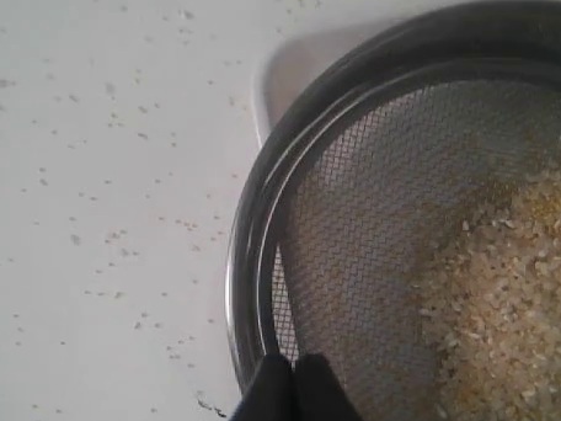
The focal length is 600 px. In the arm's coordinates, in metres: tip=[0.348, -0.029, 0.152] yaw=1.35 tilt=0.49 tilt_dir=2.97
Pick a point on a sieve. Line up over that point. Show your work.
Sieve: pixel (466, 96)
Spot straight below the gripper: (295, 357)
Offset right in the picture ~ 0.075 m
Offset up in the picture ~ 0.113 m
Picture right, in the arm's axes = (cos(yaw), sin(yaw)) = (cos(1.35), sin(1.35)) = (0.219, 0.976)
Picture up, in the arm's axes = (-sin(yaw), cos(yaw)) = (-0.976, 0.219)
Move = offset right * picture right + offset up * picture up = 0.075 * (0.219, 0.976) + 0.113 * (-0.976, 0.219) = (-0.094, 0.098) m
New position = tip + move = (0.348, -0.029) + (-0.094, 0.098) = (0.254, 0.069) m
Length of the move = sqrt((-0.094)**2 + 0.098**2) = 0.136 m
Lined up to begin with (within 0.02 m)? 0.136 >= 0.02, so no
